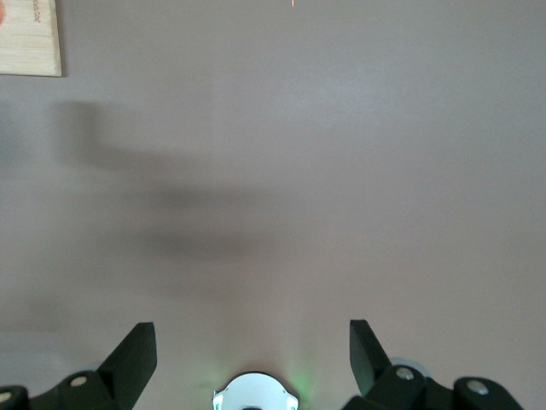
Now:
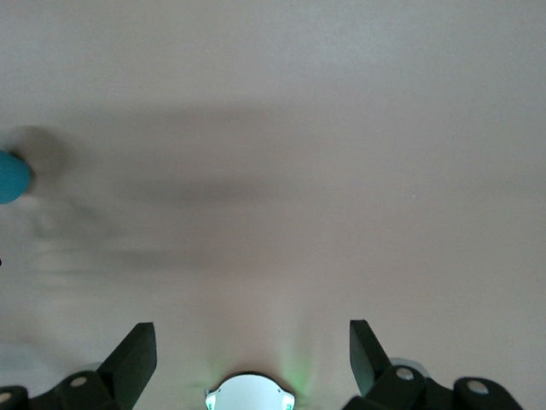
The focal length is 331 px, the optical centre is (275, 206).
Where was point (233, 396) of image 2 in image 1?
[239, 396]
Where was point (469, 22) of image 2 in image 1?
[437, 65]
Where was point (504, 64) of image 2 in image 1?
[467, 96]
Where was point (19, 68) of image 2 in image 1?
[91, 89]
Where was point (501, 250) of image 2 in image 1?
[480, 253]
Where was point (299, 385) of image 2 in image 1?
[303, 387]
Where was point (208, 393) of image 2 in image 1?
[215, 393]
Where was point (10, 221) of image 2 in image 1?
[59, 215]
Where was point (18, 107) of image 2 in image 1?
[84, 118]
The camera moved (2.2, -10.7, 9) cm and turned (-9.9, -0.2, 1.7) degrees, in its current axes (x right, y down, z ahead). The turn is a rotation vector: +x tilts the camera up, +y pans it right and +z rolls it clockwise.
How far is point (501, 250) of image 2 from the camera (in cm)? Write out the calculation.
In image 1: (480, 253)
Lens distortion: small
With the camera's turn undone = (480, 253) rotated by (9.9, 0.2, -1.7) degrees = (480, 189)
Shift in y = 189 - 250 = -61 px
Pixels from centre = 189 - 206 = -17 px
Depth = (focal length * move down - pixels from centre * move ahead) / shift = (331 * (-10.7) - (-17) * 9) / (-61) = (-3541.7 - (-153)) / (-61) = -3388.7 / (-61) = 55.6 cm
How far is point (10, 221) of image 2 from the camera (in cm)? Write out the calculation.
In image 1: (59, 215)
Lens distortion: small
With the camera's turn undone = (59, 215) rotated by (9.9, 0.2, -1.7) degrees = (58, 164)
Shift in y = 164 - 221 = -57 px
Pixels from centre = 164 - 206 = -42 px
Depth = (focal length * move down - pixels from centre * move ahead) / shift = (331 * (-10.7) - (-42) * 9) / (-57) = (-3541.7 - (-378)) / (-57) = -3163.7 / (-57) = 55.5 cm
